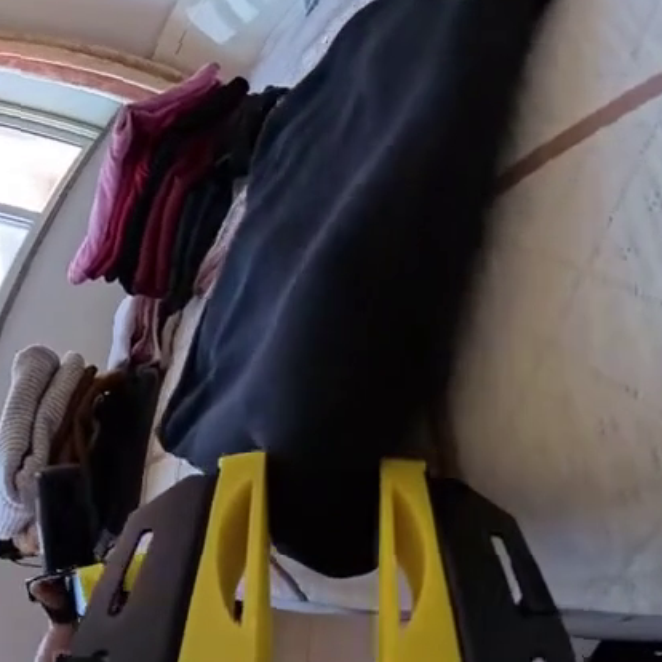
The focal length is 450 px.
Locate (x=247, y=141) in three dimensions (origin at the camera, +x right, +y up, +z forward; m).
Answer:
(-0.109, 0.265, 0.613)

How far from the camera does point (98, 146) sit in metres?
2.021

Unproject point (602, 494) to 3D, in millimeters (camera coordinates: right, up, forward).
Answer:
(89, -46, 123)

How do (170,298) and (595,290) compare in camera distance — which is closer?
(595,290)

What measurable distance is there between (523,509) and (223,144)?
59.8 centimetres

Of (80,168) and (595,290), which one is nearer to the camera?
(595,290)

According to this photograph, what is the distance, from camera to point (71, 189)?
184.1 cm

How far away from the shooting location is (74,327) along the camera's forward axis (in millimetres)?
1566

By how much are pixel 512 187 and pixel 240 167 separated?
1.529ft

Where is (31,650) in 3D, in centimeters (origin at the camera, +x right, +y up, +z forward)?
(-100.8, -91.5, 98.2)

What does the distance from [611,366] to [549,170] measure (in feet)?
0.299

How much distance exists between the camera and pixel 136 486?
0.664 metres

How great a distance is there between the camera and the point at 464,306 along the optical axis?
7.43 inches

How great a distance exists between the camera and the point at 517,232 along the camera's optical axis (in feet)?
0.586

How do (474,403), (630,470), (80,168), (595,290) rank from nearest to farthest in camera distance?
(630,470) → (595,290) → (474,403) → (80,168)

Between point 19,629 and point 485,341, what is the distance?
1.605 m

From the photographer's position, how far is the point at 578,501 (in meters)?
0.130

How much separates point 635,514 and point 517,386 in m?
0.061

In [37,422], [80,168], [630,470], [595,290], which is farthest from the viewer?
[80,168]

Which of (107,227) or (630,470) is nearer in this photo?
(630,470)

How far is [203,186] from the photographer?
595 millimetres

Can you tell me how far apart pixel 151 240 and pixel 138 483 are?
38.4 cm

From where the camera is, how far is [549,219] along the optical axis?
16.7 centimetres
